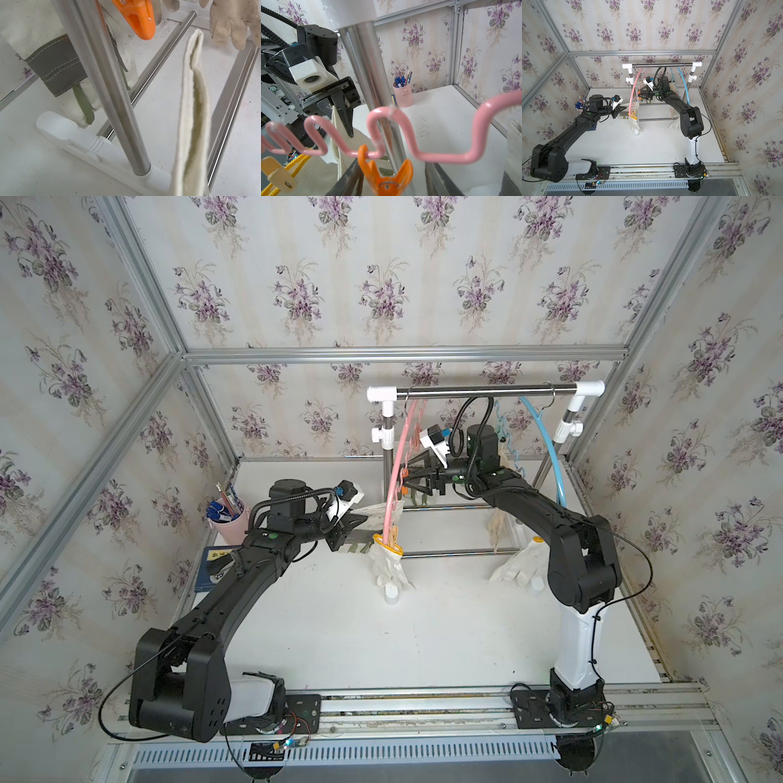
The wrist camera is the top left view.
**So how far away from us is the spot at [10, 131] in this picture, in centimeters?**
The camera is 44.0 centimeters from the spot at [10, 131].

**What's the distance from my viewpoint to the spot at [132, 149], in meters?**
I'd estimate 0.227 meters.

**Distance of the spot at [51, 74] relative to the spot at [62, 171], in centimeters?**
roughly 14.7 centimeters

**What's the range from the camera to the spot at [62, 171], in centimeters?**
It's 36.9 centimeters away.

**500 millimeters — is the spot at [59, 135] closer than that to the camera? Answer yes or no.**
yes

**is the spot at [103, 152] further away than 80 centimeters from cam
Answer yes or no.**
no

